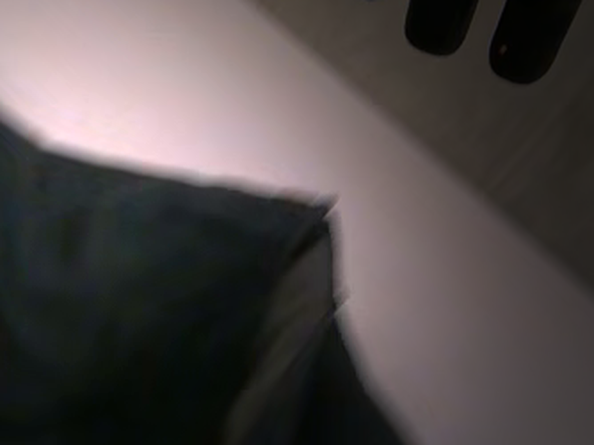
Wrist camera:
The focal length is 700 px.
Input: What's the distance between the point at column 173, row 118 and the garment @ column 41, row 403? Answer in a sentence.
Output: I get 0.260 meters.
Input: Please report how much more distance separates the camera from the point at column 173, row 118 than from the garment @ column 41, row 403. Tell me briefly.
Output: Something like 0.220 meters.
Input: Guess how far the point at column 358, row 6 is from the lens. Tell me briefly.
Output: Approximately 0.728 meters.
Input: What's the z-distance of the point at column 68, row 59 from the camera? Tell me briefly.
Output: Around 0.465 meters.
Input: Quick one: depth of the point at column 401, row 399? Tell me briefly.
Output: 0.367 meters or so.
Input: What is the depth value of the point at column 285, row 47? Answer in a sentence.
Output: That's 0.736 meters.
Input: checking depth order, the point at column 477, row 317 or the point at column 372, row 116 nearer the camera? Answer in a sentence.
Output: The point at column 477, row 317 is nearer.
